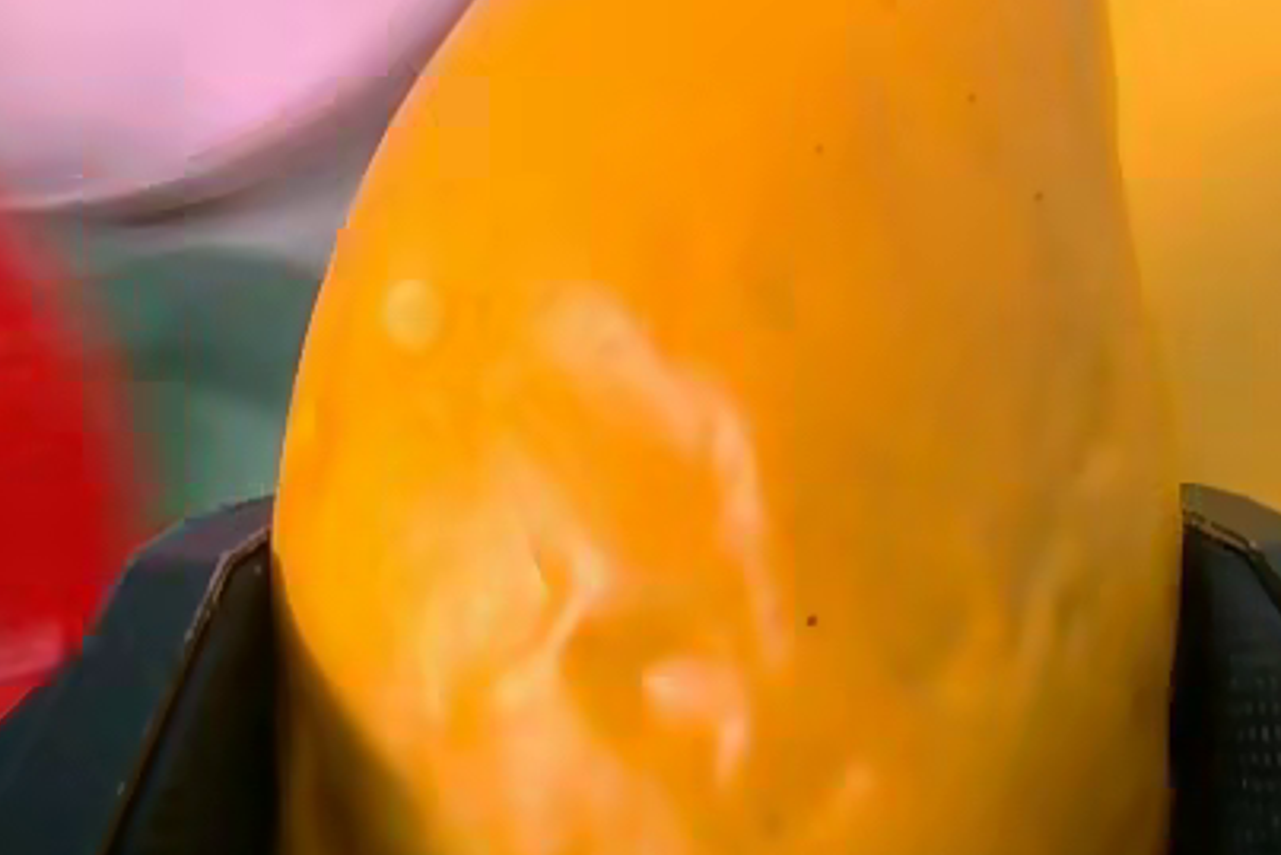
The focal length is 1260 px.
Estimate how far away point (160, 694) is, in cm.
6.5
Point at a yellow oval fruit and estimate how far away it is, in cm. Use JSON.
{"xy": [729, 529], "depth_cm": 6.2}
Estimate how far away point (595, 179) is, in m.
0.068
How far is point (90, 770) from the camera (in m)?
0.061
